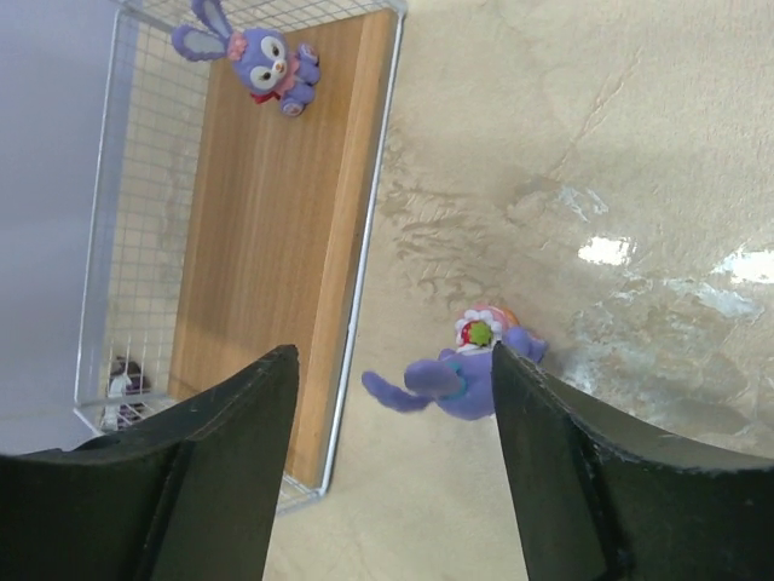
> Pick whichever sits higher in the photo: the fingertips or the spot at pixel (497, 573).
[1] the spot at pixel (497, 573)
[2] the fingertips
[2] the fingertips
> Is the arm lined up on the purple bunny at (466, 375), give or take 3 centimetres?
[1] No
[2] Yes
[1] No
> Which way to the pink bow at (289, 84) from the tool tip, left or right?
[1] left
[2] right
[1] left
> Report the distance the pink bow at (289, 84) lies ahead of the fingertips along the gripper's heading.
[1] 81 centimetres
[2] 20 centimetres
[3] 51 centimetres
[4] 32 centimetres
[2] 20 centimetres
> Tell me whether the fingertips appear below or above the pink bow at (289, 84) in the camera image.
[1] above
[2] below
[2] below
